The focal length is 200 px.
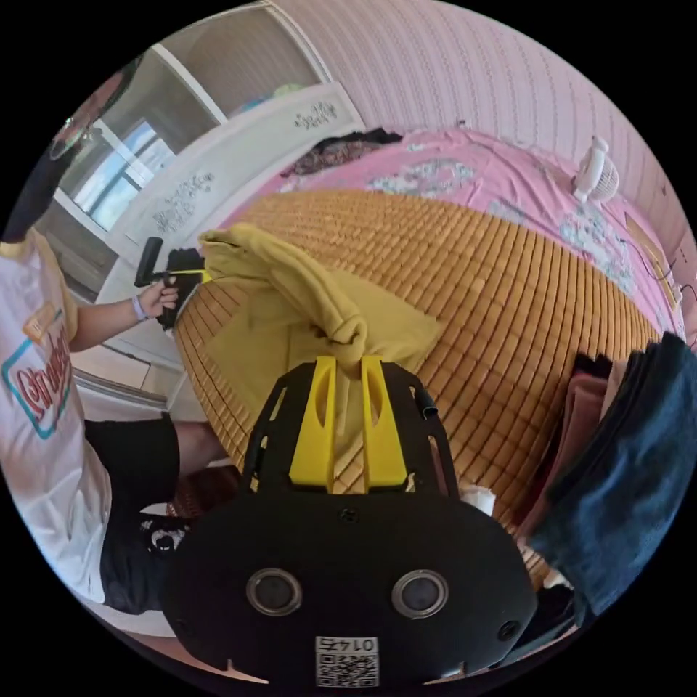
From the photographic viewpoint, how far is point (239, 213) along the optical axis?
927mm

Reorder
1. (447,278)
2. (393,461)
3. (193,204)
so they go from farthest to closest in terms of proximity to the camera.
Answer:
(193,204) > (447,278) > (393,461)

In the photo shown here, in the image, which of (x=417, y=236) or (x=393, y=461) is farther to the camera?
(x=417, y=236)

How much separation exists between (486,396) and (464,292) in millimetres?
196

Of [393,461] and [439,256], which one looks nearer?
[393,461]

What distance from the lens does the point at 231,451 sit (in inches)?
14.72

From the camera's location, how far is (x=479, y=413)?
0.866ft

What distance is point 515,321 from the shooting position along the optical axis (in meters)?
0.288

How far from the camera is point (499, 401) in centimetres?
25.9

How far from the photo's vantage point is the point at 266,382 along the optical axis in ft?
1.298

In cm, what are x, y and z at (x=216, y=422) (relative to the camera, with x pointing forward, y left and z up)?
(41.9, 32.4, -16.3)

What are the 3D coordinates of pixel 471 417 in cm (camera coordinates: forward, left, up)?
(26.6, -18.3, -9.3)

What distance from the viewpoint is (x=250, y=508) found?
4.4cm

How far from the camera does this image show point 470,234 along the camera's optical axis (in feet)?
1.243

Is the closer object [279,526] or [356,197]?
[279,526]

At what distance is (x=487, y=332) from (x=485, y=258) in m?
0.183

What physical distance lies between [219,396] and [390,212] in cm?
67.8

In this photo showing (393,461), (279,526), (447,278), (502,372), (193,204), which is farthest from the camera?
(193,204)

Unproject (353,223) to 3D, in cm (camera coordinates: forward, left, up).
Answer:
(51.6, -1.1, 37.9)

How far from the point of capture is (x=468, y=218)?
0.398 meters

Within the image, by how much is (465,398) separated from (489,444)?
8.1 centimetres

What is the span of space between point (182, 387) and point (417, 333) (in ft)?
6.703
